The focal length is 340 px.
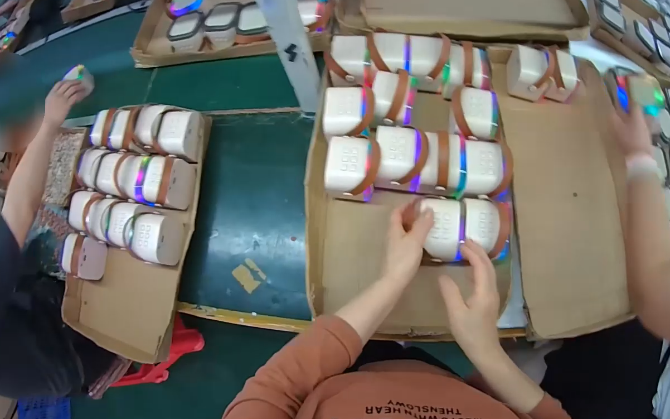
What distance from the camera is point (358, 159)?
0.503 meters

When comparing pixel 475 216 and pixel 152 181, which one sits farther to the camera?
pixel 152 181

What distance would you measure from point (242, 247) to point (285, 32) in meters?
0.375

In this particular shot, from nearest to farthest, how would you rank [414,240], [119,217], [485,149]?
[414,240]
[485,149]
[119,217]

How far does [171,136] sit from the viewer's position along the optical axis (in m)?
0.582

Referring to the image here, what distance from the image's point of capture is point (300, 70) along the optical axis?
51.8 cm

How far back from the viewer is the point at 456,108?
0.497 meters

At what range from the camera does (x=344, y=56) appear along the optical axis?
21.14 inches

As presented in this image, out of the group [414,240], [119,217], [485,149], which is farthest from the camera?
[119,217]

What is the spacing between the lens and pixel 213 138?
661 millimetres

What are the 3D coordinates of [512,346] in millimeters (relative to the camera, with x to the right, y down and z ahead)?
(368, 286, 601)

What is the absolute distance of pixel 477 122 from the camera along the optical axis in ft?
1.621

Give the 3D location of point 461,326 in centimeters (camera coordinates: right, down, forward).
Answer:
(14.9, 13.8, 36.8)

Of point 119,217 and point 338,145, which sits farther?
point 119,217

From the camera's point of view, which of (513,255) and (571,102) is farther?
(571,102)

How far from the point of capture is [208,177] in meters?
0.652

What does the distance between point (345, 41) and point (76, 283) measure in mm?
762

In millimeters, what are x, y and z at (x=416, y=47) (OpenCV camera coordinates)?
(144, -282, 542)

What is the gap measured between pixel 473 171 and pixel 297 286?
13.72 inches

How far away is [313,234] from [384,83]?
0.268 meters

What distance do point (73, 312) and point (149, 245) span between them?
319mm

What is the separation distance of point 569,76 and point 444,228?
40.1 cm

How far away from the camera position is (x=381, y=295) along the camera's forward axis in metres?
0.406
